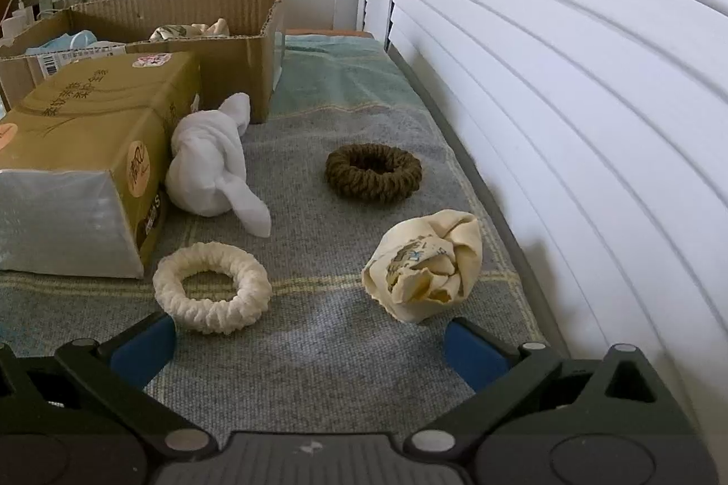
### Given the location of the knotted white cloth seen at 208,170, what camera-frame translation (left/right, up/down, forward/back) would bring the cream scrunchie seen at 249,287 to it? Report lengths in centimetres.
left by 2.3, then up by 4.8, then forward by 2.8

### Fingers open to 10cm. Is the brown scrunchie seen at 374,191 narrow enough for them?
yes

### Compared with the balled cream cloth seen at 423,264, is the knotted white cloth seen at 208,170 on the right or the left in the picture?
left

### Which horizontal direction in the frame leads the cream scrunchie seen at 249,287 to the brown scrunchie seen at 374,191?
right

### If the robot picked up the balled cream cloth seen at 423,264 and carried it over to the knotted white cloth seen at 208,170, would it move up or down in the image?
up

### On screen, is the brown scrunchie seen at 374,191 positioned down or up compared with the balled cream cloth seen at 423,264?
up

